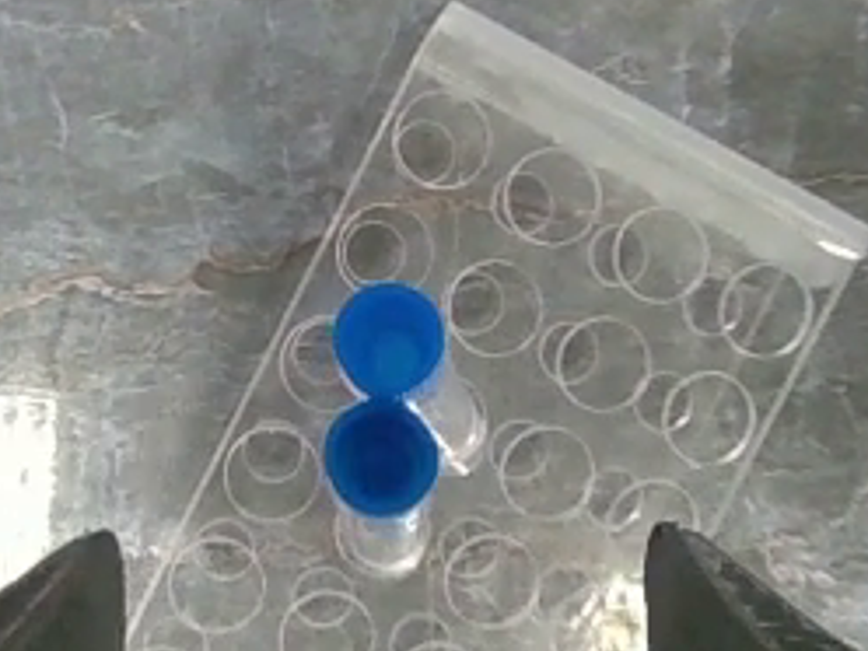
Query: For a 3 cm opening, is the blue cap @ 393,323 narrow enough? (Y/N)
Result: Y
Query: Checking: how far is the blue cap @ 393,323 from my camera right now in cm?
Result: About 15.7 cm.
